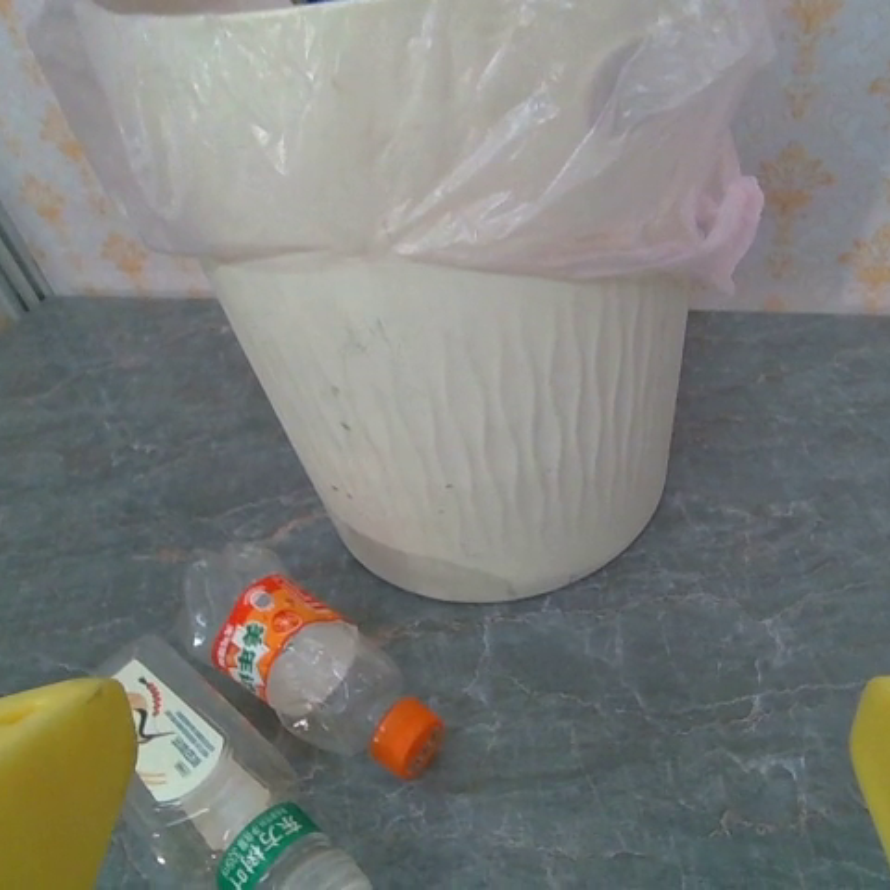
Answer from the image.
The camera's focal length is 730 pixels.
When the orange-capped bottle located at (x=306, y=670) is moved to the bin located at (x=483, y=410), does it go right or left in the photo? Right
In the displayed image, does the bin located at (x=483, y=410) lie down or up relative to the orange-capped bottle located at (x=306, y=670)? Up
